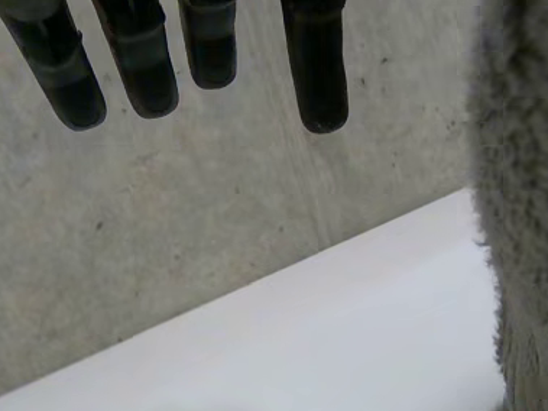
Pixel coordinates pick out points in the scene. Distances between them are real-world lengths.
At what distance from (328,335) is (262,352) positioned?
48 millimetres

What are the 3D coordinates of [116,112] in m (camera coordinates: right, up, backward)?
(-0.132, 0.078, -0.502)

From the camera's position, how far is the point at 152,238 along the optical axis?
513 millimetres

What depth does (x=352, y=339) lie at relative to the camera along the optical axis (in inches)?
14.81

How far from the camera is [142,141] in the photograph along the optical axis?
512 millimetres

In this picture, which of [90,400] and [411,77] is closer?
[90,400]

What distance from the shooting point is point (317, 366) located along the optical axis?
353 mm

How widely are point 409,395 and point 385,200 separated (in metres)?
0.353

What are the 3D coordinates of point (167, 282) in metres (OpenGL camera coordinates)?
(-0.096, -0.070, -0.516)

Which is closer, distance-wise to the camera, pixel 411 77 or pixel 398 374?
pixel 398 374

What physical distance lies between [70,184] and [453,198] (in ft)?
1.320

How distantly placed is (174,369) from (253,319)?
79 millimetres

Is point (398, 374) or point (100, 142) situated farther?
point (100, 142)

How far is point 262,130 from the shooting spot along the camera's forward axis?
1.851 feet

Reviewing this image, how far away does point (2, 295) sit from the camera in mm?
458

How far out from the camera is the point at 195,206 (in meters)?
0.532

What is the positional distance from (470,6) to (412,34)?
10.2 centimetres

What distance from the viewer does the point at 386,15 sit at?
636 millimetres

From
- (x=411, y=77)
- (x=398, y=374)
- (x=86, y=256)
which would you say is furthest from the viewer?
(x=411, y=77)

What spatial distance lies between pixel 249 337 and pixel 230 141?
8.07 inches

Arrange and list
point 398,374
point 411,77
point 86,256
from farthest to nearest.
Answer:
point 411,77 → point 86,256 → point 398,374

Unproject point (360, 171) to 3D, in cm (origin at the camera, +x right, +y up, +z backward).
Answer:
(9.4, 3.6, -61.5)

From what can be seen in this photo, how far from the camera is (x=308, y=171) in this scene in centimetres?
58.6
